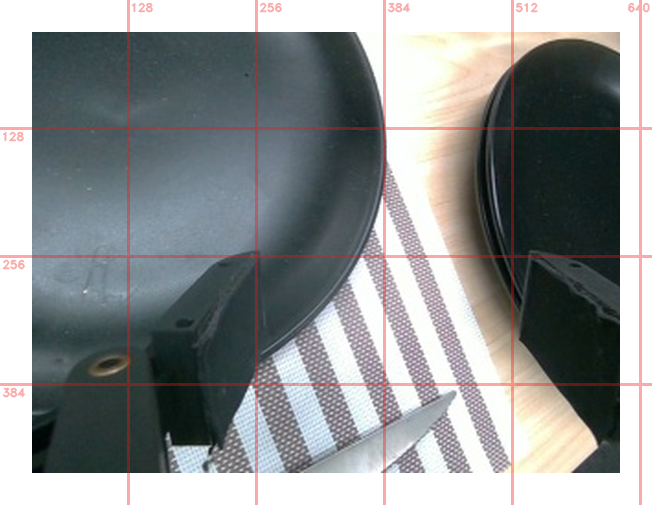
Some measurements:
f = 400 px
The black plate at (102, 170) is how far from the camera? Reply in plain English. The black plate at (102, 170) sits about 0.152 m away.
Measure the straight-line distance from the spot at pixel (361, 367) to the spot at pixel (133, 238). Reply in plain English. They're about 0.108 m apart.
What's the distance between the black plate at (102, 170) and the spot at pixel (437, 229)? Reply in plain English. Roughly 0.154 m in a straight line.
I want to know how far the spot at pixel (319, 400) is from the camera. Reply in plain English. The camera is 0.171 m from the spot at pixel (319, 400).
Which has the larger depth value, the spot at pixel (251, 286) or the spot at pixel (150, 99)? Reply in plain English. Farther: the spot at pixel (150, 99)
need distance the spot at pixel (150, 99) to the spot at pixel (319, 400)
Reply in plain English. I'd say 0.141 m.
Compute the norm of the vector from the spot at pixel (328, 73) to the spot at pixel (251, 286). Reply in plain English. That's roughly 0.127 m.
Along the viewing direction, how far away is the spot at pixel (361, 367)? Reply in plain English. Estimated at 0.180 m.
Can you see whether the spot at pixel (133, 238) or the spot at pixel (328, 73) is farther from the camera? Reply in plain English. The spot at pixel (328, 73) is the farther one.
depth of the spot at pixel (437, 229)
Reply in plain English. The camera is 0.209 m from the spot at pixel (437, 229).
